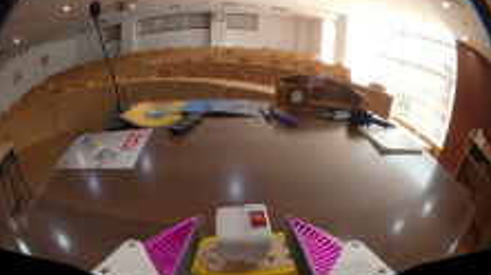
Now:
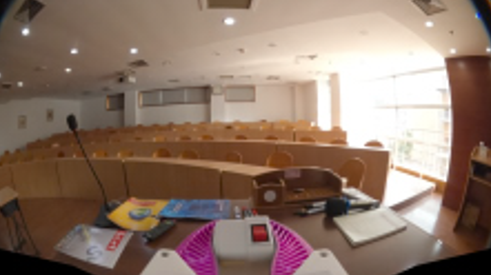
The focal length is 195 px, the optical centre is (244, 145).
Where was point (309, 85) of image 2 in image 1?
[315, 22]
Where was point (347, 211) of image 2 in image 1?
[370, 124]
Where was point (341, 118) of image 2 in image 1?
[344, 57]
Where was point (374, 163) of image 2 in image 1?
[377, 102]
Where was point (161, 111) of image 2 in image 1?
[158, 38]
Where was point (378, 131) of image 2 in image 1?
[380, 79]
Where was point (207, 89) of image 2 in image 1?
[208, 16]
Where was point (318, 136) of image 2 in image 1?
[322, 68]
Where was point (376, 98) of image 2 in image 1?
[382, 48]
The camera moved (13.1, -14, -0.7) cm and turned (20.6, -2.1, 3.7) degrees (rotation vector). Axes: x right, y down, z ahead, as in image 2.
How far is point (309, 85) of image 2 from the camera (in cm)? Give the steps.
In image 1: (315, 22)
Lens distortion: too large to triangulate
Depth ≈ 690.4 cm
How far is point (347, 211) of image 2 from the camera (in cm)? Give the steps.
In image 1: (370, 124)
Lens distortion: too large to triangulate
Depth ≈ 65.6 cm
